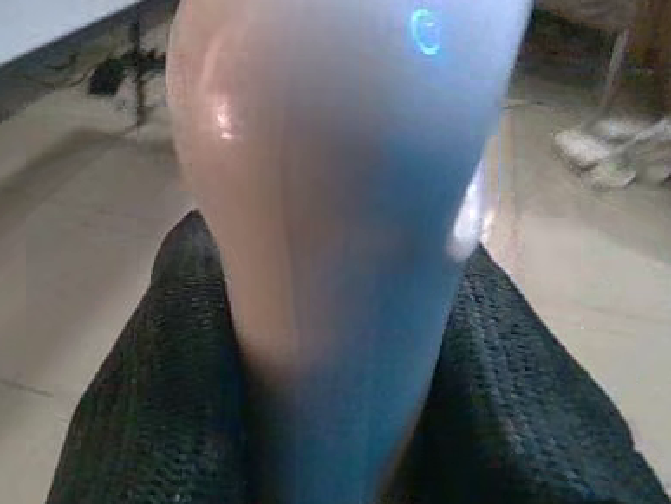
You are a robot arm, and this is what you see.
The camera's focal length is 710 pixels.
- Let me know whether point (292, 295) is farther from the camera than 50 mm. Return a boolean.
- True
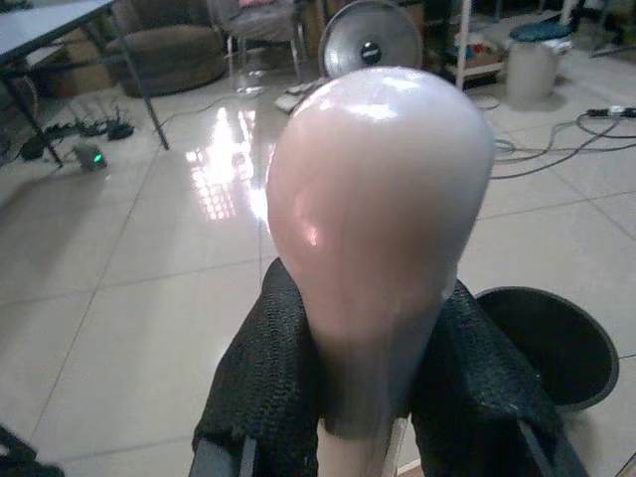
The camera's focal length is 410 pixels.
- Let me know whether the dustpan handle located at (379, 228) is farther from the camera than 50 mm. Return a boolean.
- True
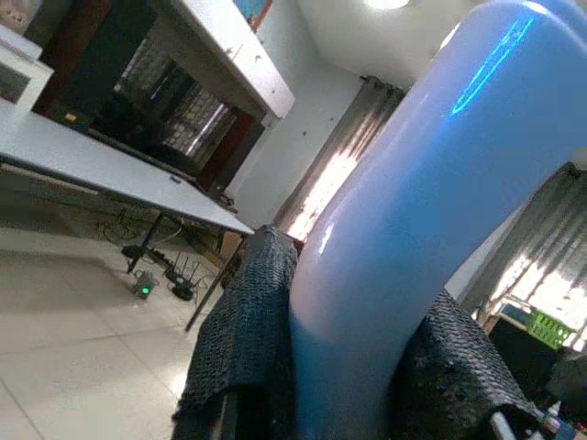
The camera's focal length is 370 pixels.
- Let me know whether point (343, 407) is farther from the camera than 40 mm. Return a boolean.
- True
